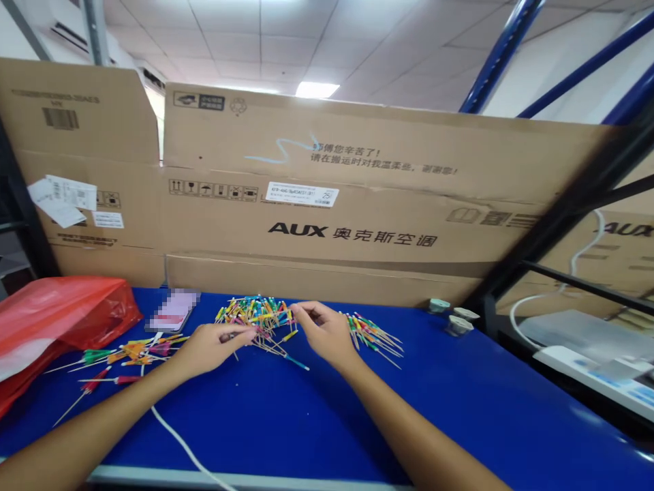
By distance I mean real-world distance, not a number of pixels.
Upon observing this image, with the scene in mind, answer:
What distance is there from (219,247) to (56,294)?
1.193ft

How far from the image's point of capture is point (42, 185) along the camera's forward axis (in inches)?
10.50

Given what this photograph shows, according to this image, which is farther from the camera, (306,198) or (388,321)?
(388,321)

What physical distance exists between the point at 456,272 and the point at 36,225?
1064 mm

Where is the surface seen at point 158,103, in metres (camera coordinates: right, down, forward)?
(-0.272, -0.321, 0.286)

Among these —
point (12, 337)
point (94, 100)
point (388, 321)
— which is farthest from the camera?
point (388, 321)

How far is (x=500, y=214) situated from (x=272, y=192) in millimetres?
517

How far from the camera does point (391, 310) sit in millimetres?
721

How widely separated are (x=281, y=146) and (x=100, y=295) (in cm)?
55.6

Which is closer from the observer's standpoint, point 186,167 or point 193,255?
point 186,167

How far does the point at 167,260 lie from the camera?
17.46 inches

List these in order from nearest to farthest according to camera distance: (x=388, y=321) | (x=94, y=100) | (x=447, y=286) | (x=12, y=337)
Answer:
1. (x=12, y=337)
2. (x=94, y=100)
3. (x=388, y=321)
4. (x=447, y=286)

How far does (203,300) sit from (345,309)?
380mm

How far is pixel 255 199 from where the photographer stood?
1.415 feet

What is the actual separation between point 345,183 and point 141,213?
1.446 feet

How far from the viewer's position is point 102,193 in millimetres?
317

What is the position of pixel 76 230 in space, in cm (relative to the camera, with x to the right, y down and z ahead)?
(-56.3, -4.5, 33.7)

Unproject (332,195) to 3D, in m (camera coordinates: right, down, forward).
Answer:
(0.007, -0.137, 0.485)

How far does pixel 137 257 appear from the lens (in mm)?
416

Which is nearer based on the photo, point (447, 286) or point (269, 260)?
point (269, 260)

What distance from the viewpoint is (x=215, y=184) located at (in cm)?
38.7

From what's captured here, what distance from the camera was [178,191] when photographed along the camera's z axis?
36.7cm

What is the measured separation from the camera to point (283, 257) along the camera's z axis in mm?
543
